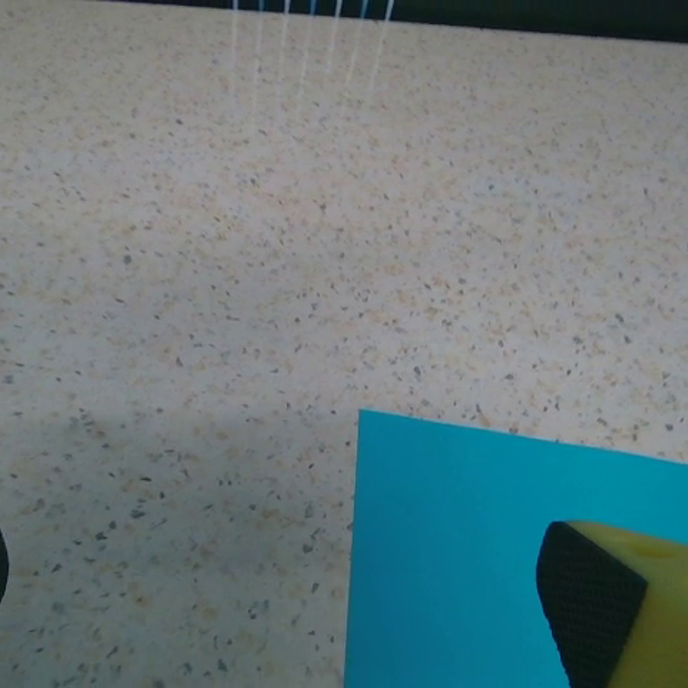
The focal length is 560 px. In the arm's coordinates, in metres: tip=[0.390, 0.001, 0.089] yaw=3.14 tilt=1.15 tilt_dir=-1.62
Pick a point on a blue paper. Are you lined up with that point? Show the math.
Blue paper: at (455, 502)
Spot straight below the gripper: (243, 641)
Offset right in the image ≈ 0.068 m
Offset up in the image ≈ 0.042 m
Image right, in the arm's axes = (cos(yaw), sin(yaw)) = (cos(3.14), sin(3.14)) = (-1.000, 0.002)
Image up, in the arm's axes = (-sin(yaw), cos(yaw)) = (-0.002, -1.000)
Move = offset right · image right + offset up · image up = 0.068 · (-1.000, 0.002) + 0.042 · (-0.002, -1.000) = (-0.068, -0.042) m
New position = tip + move = (0.390, 0.001) + (-0.068, -0.042) = (0.322, -0.041) m
Length of the move = √((-0.068)² + (-0.042)²) = 0.080 m
Lined up (within 0.02 m)? 0.080 ≥ 0.02, so no
